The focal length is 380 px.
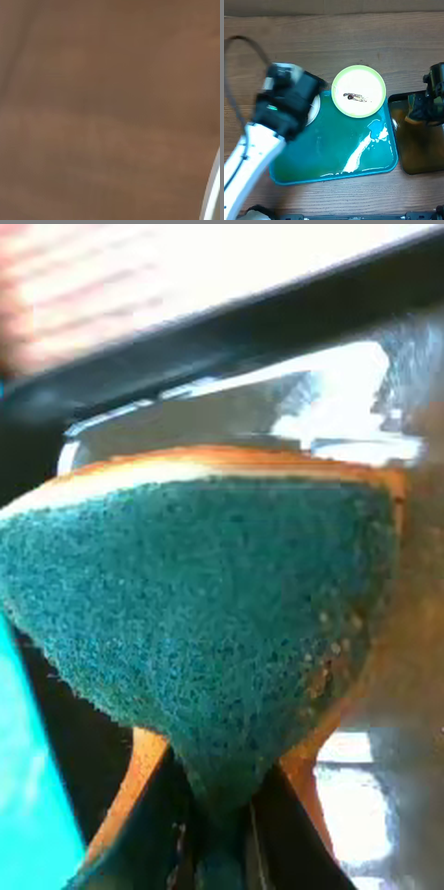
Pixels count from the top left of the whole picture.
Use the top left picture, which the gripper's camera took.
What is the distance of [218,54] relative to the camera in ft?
1.286

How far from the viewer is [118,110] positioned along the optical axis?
46.8 centimetres

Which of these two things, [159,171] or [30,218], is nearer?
[159,171]

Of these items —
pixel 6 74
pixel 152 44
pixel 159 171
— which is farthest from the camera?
pixel 6 74

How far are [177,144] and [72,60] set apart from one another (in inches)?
9.32

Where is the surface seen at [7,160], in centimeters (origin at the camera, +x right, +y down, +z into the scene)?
(-14.4, 7.5, 59.1)

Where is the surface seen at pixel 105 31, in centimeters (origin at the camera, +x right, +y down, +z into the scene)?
(-0.4, -10.8, 53.4)

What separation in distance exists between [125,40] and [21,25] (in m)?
0.240

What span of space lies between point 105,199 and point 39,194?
11.7 cm

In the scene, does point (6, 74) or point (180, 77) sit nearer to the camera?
point (180, 77)

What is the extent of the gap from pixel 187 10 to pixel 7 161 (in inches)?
13.40

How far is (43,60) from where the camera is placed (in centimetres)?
61.2

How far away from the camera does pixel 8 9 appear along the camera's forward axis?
65.5cm

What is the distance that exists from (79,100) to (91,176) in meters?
0.111

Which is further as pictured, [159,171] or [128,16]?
[128,16]

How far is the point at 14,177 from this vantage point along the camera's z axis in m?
0.566

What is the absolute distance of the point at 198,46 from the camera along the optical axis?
0.414 metres

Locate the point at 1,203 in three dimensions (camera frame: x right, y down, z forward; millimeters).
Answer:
(-147, 131, 568)

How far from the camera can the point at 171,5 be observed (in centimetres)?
46.4

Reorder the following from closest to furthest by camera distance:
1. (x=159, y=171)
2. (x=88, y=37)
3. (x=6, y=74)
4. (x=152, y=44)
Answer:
1. (x=159, y=171)
2. (x=152, y=44)
3. (x=88, y=37)
4. (x=6, y=74)

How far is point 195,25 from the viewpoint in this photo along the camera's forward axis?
1.399 ft

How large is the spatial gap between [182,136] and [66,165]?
0.575ft

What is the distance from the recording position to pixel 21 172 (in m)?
0.560
